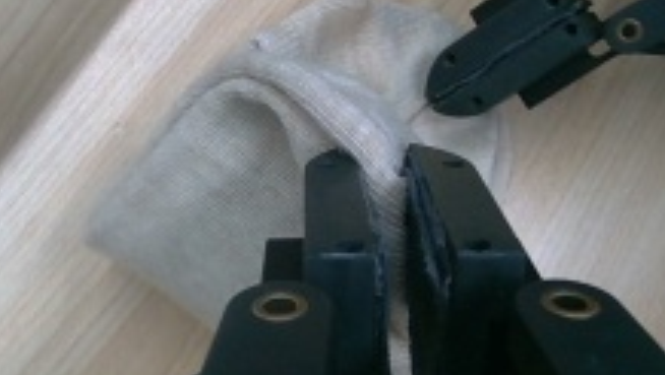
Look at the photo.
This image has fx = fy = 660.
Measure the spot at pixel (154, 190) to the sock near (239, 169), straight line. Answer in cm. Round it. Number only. 2
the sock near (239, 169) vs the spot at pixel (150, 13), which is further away spot at pixel (150, 13)
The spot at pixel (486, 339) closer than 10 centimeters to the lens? yes
